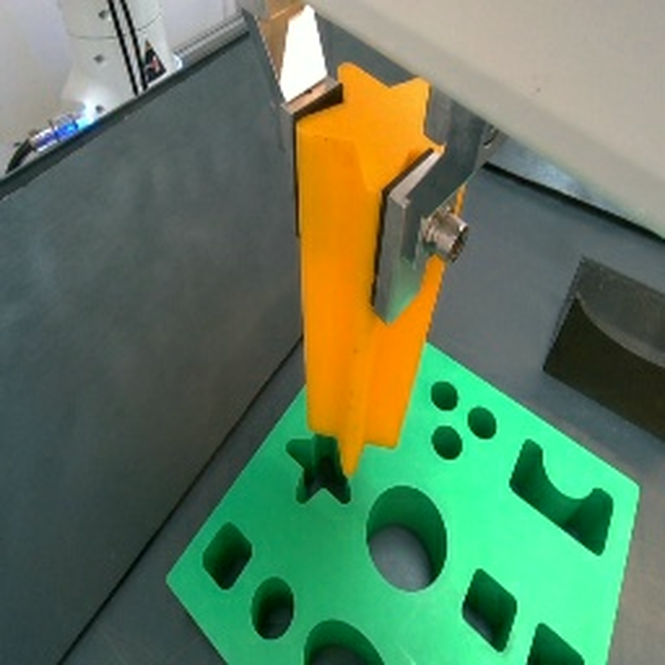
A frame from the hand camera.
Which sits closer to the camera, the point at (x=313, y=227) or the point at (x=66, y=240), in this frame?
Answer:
The point at (x=313, y=227)
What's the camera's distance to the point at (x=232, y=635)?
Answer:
Roughly 23.9 cm
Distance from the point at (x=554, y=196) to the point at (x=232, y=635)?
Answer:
Roughly 53.5 cm
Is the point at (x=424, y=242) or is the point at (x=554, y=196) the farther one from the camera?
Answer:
The point at (x=554, y=196)
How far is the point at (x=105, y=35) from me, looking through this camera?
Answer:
Roughly 44.9 cm
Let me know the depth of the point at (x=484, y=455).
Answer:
Roughly 29.4 cm
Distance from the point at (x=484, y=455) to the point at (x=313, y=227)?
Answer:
Roughly 21.3 cm
